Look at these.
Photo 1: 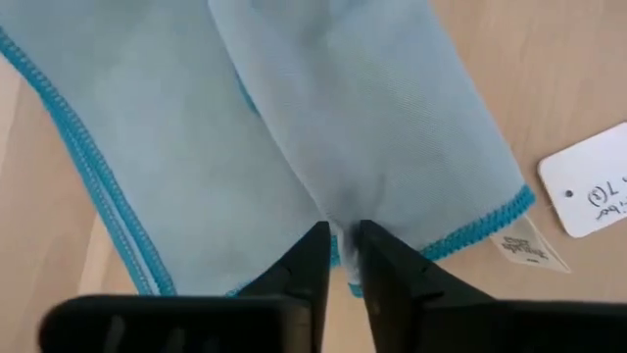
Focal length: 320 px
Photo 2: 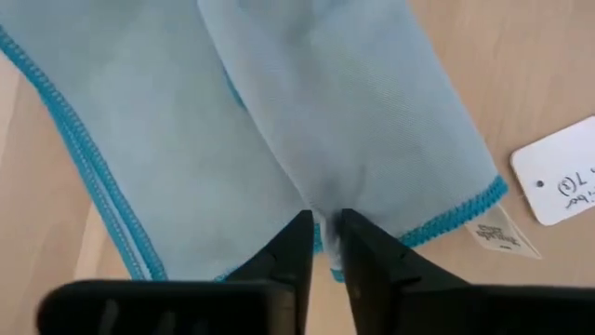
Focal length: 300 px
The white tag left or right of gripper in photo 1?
right
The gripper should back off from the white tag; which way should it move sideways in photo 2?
left
